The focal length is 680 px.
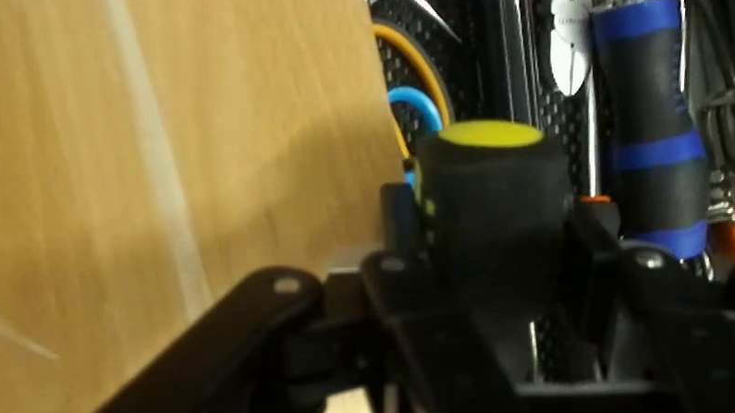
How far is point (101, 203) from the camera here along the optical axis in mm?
151

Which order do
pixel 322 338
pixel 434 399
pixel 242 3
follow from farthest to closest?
pixel 242 3 > pixel 322 338 > pixel 434 399

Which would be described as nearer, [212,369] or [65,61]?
[212,369]

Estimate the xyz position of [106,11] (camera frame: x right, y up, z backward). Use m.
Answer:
(-0.058, 0.043, -0.153)

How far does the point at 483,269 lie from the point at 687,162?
187 millimetres

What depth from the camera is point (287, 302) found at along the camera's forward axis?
0.116 meters

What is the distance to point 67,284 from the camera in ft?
0.487

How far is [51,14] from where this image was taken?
0.149m

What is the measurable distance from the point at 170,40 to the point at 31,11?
0.029 meters

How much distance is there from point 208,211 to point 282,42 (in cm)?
4.5

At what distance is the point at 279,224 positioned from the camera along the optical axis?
6.46 inches

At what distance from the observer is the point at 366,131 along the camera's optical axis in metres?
0.173

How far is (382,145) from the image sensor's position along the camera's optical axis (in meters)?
0.174

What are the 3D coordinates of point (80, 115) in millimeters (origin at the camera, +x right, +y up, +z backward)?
(-63, 20, -150)

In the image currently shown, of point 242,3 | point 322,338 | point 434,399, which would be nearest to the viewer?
point 434,399

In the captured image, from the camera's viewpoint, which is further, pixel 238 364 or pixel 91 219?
pixel 91 219

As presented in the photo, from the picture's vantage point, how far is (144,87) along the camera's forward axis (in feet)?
0.509

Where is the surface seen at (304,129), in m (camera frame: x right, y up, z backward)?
(-0.015, 0.019, -0.167)

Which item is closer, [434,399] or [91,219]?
[434,399]

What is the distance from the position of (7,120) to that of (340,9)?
0.080m

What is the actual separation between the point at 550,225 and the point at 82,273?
3.99 inches

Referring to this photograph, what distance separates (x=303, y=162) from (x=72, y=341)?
0.215 ft

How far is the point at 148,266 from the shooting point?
0.154m
